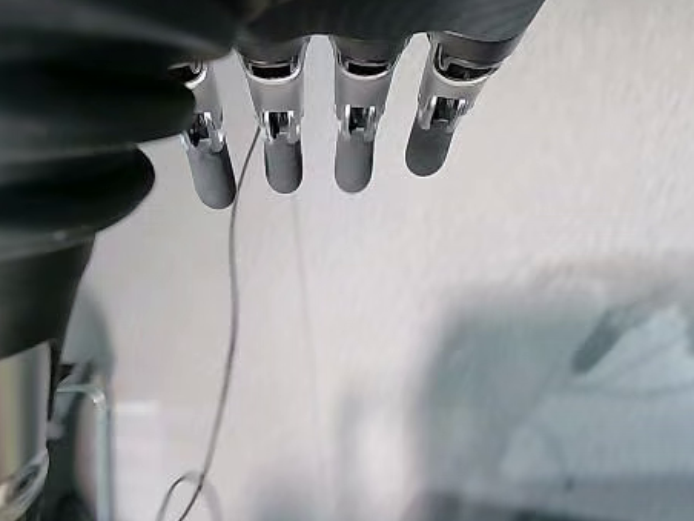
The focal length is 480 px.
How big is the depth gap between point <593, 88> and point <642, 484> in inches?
2.4 inches
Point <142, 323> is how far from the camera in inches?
36.1 inches
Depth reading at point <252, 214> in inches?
28.7 inches
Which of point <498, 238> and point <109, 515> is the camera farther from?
point <109, 515>
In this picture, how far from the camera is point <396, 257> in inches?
21.9 inches
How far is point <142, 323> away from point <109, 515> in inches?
16.0 inches
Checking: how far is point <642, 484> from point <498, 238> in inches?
9.4 inches
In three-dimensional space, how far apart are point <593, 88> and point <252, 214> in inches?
18.0 inches
